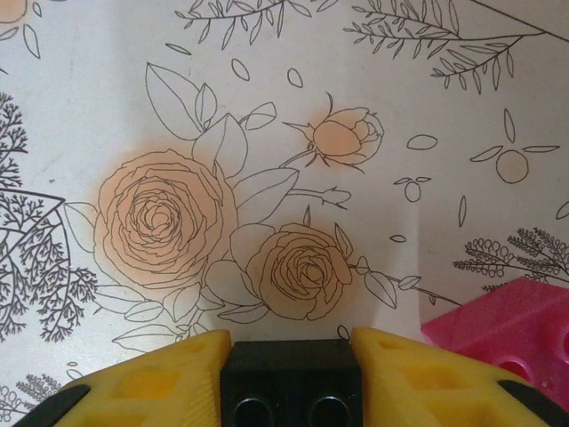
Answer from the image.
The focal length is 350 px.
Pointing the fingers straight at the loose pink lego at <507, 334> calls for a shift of 4.7 cm right and 1.6 cm up.
